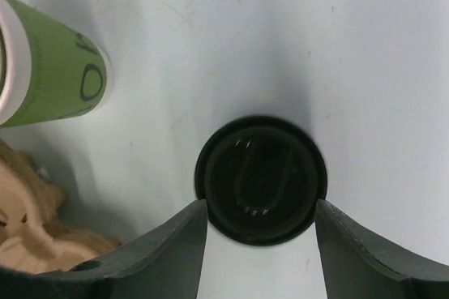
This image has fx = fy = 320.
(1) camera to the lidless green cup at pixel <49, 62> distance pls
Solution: The lidless green cup at pixel <49, 62> has a depth from the camera of 6.8 inches.
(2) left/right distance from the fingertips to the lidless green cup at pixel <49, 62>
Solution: To be in line with the lidless green cup at pixel <49, 62>, the fingertips should slide 4.6 inches to the left.
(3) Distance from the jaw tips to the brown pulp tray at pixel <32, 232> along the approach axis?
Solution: Measured along the approach axis, the fingertips are short of the brown pulp tray at pixel <32, 232> by 1.0 inches.
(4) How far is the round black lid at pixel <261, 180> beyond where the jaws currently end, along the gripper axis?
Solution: Looking down the gripper's axis, the fingertips are behind the round black lid at pixel <261, 180> by 1.9 inches.
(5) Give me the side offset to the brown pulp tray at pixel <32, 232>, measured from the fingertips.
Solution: Relative to the jaws, the side-to-side position of the brown pulp tray at pixel <32, 232> is 6.5 inches to the left.
